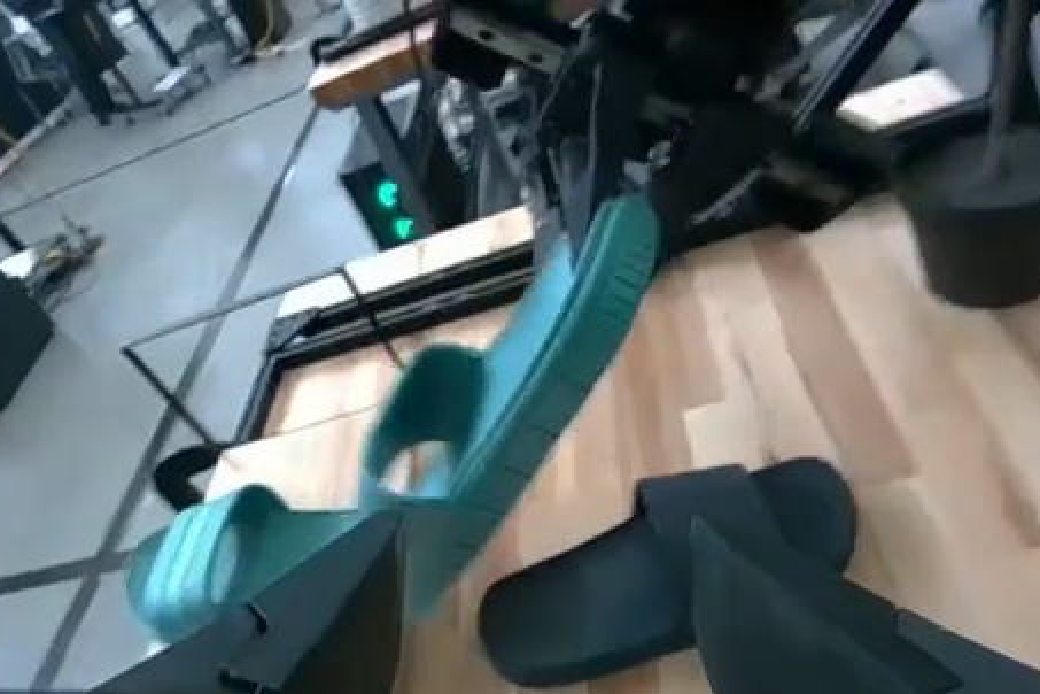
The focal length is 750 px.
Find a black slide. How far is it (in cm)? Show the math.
Location: (581, 617)
Opposite edges: (486, 653), (841, 475)
Size in the image = sqrt((841 - 486)**2 + (653 - 475)**2) = 397 px
True size ~ 24.2 cm
Depth = focal length * true size / size in the image = 750 * 24.2 / 397 = 45.7 cm
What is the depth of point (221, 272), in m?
3.455
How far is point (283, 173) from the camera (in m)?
4.073
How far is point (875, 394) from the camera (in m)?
0.515
